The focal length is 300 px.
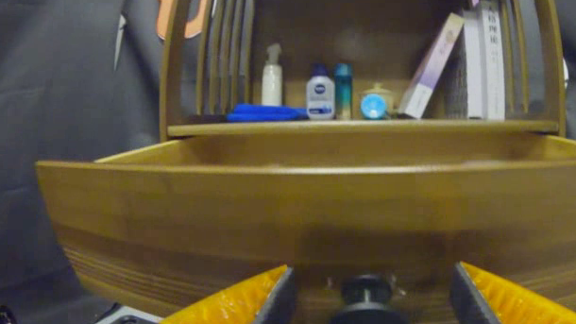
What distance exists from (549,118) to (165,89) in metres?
0.520

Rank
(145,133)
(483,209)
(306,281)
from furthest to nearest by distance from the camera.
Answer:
1. (145,133)
2. (306,281)
3. (483,209)

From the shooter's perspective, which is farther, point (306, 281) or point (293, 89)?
point (293, 89)

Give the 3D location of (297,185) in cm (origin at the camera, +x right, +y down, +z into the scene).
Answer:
(0.4, 1.3, 14.3)

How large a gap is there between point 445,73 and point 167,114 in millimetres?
562

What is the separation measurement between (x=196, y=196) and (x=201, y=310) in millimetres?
71

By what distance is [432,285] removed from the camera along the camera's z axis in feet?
0.464

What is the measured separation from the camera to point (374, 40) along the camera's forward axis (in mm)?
630

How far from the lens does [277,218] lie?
0.151 m

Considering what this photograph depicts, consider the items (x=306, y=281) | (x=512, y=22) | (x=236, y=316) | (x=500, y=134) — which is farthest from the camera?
(x=512, y=22)

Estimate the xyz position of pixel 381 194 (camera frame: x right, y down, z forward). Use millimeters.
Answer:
(42, 17, 135)

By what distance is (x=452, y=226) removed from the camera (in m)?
0.131

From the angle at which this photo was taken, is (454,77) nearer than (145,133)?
Yes

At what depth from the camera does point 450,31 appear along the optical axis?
1.441 feet

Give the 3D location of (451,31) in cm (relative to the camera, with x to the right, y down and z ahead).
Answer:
(27.7, -27.3, 43.9)

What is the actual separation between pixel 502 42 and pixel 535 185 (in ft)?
1.492

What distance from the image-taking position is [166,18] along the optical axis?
1100 millimetres

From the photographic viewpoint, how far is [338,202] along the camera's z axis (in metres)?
0.141

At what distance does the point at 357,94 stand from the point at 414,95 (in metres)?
0.199

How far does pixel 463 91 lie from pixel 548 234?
1.478 ft

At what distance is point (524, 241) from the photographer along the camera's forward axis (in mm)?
123

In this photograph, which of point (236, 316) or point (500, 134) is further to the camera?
point (500, 134)

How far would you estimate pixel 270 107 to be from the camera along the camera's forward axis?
57.8cm
